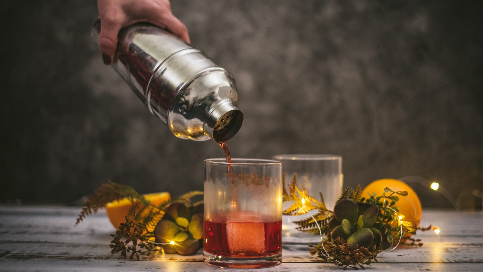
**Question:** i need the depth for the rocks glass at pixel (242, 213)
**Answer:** The rocks glass at pixel (242, 213) sits about 55 centimeters away.

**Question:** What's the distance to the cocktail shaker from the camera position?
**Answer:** Around 60 centimeters.

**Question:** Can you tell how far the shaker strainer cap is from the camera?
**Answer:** It's roughly 61 centimeters from the lens.

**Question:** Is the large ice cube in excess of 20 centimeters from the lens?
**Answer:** Yes

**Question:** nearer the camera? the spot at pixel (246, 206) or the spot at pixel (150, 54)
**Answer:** The spot at pixel (246, 206) is closest.

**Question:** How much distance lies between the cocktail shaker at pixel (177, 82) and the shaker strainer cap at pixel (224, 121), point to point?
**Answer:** 6 centimeters or so.

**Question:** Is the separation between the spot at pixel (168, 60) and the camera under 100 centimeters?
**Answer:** Yes

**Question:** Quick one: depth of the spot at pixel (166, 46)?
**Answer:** I'd say 65 centimeters.

